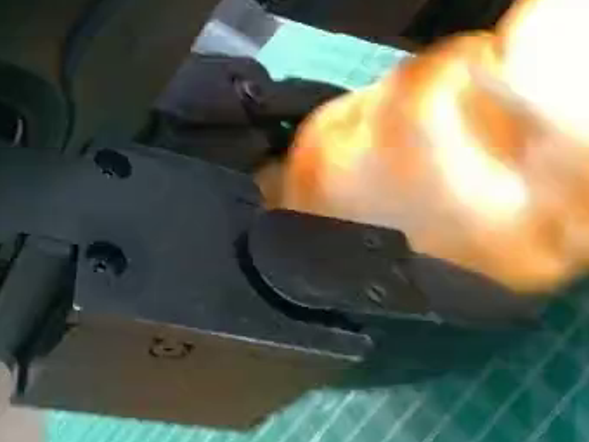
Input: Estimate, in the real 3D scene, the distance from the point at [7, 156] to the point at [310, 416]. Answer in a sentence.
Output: The direct distance between the point at [7, 156] and the point at [310, 416] works out to 13.3 centimeters.
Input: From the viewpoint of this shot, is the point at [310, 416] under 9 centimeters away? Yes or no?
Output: no
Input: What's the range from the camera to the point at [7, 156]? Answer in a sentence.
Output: The distance from the camera to the point at [7, 156] is 6.3 centimeters.
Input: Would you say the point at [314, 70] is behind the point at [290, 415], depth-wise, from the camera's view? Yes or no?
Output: yes
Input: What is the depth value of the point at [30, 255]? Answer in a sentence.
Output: Looking through the camera, the point at [30, 255] is about 6.1 centimeters away.
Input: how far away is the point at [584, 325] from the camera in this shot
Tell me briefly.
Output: The scene depth at the point at [584, 325] is 13.6 centimeters.
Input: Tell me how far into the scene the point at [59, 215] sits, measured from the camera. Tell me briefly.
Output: The scene depth at the point at [59, 215] is 6.3 centimeters.
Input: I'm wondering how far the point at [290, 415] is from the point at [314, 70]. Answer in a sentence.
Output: The distance separating the point at [314, 70] and the point at [290, 415] is roughly 18.1 centimeters.
